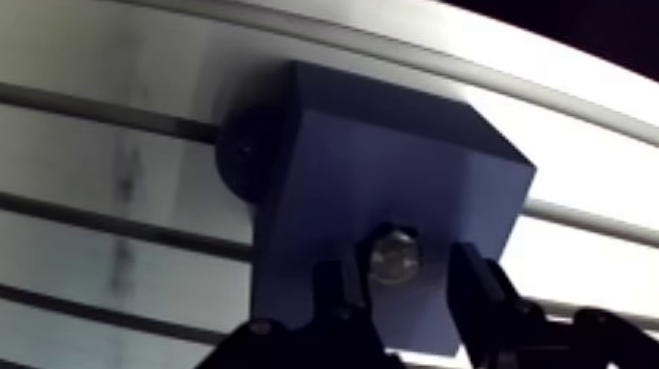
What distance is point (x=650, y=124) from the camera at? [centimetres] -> The camera is 25.9 cm from point (x=650, y=124).
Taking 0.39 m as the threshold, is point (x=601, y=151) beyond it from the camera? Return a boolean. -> false
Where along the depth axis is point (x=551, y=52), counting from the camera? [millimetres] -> Roughly 236 mm.
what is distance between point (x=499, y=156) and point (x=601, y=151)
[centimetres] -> About 10.8 cm, straight-line.
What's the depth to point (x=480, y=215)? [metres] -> 0.181 m or so.
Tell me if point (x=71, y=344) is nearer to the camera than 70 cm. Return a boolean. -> true
